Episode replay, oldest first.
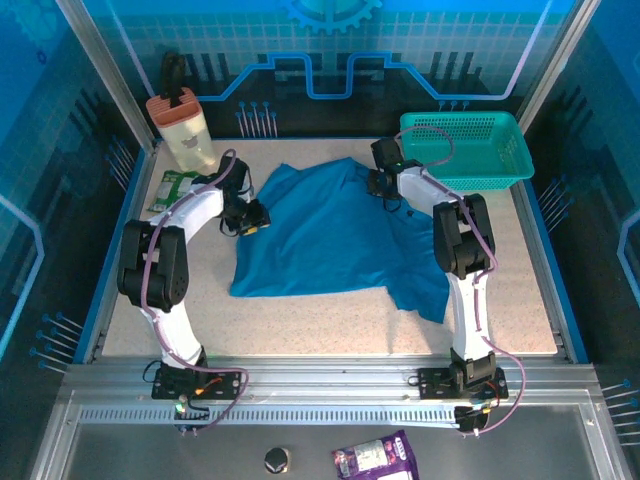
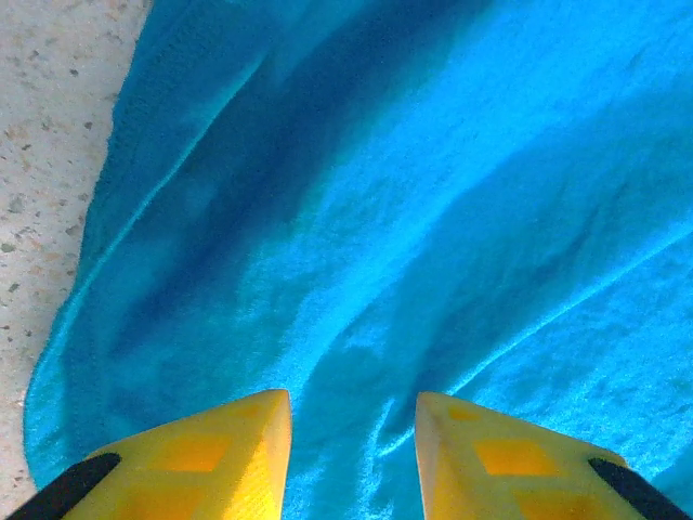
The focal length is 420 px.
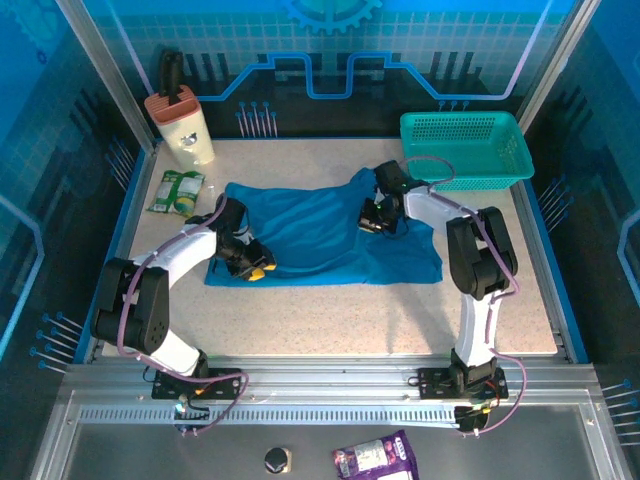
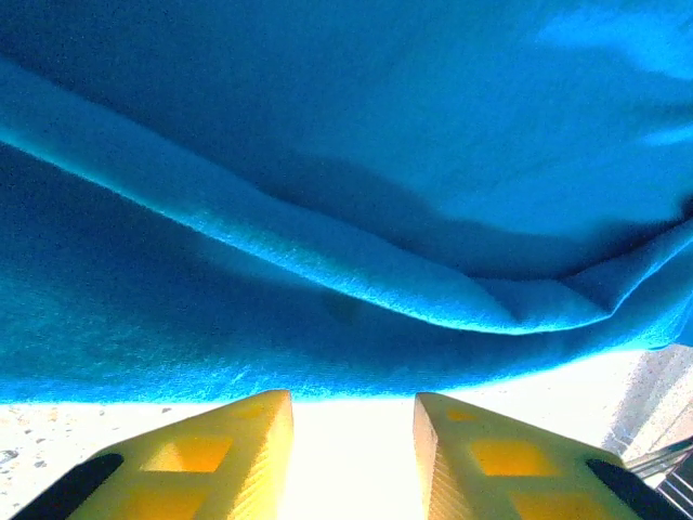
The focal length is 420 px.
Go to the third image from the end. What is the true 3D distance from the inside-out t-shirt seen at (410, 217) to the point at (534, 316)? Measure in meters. roughly 0.073 metres
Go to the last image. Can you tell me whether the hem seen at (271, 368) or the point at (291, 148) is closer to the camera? I'd say the point at (291, 148).
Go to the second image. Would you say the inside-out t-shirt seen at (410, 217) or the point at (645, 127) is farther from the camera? The point at (645, 127), by depth.
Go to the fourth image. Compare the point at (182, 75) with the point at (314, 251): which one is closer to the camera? The nearer one is the point at (182, 75).
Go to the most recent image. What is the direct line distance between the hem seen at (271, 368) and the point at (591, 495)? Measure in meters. Somewhere around 0.092 metres.
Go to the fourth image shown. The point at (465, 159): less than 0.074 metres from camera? Nope.
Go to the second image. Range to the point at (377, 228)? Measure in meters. 0.141 metres.
